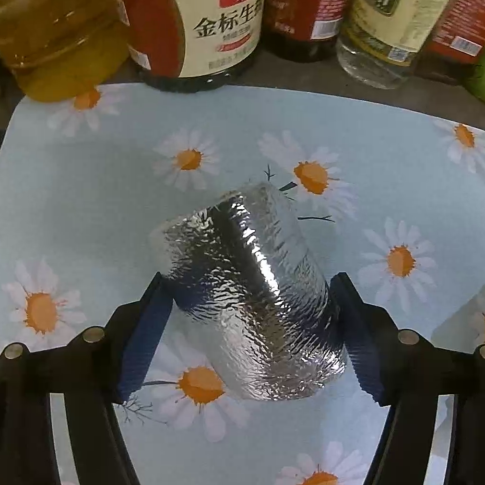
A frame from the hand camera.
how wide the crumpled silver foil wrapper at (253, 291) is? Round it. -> 5 centimeters
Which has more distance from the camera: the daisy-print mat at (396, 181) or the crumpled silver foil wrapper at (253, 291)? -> The daisy-print mat
